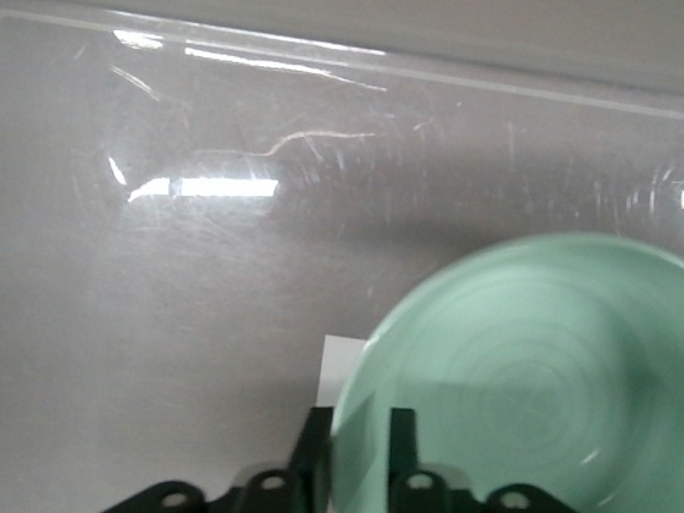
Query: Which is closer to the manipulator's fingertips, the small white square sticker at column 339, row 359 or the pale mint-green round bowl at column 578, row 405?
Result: The small white square sticker.
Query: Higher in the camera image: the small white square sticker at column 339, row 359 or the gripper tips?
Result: The small white square sticker at column 339, row 359.
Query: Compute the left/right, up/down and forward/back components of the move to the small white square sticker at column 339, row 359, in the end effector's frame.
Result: Left 0.8 cm, up 2.5 cm, forward 2.3 cm.
